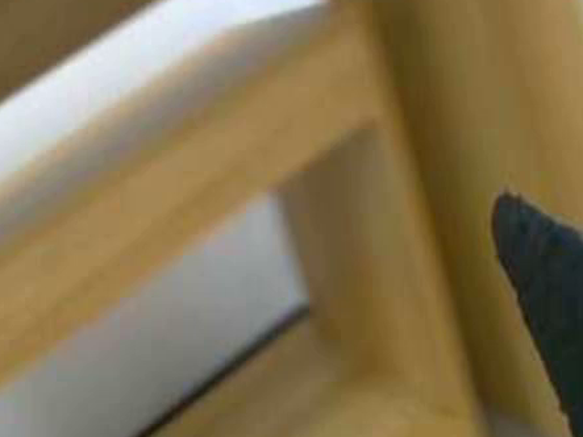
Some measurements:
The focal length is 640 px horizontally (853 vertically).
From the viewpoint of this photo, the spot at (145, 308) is 110 cm away.
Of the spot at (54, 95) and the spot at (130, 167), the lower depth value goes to the spot at (130, 167).
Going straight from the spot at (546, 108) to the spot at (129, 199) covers 37 cm.
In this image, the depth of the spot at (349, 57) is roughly 63 cm.
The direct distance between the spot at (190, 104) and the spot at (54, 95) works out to 48 cm.
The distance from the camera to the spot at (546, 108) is 59 cm.
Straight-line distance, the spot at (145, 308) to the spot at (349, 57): 61 cm.
